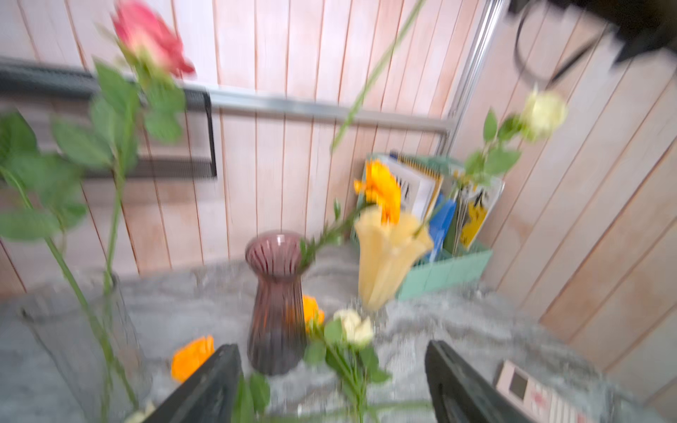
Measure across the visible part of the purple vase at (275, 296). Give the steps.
Actual size ≈ 22.0 cm
Edges: (274, 231), (277, 374)
Apparent size = √((277 - 274)² + (374 - 231)²) = 143 px
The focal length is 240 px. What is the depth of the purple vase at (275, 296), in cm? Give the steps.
Depth = focal length × actual size / apparent size = 240 × 22.0 / 143 = 36.9 cm
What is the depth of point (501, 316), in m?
0.591
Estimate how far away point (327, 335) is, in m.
0.417
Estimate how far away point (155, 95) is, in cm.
28.2
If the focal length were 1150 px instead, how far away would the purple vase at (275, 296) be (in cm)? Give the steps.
Depth = focal length × actual size / apparent size = 1150 × 22.0 / 143 = 176.9 cm
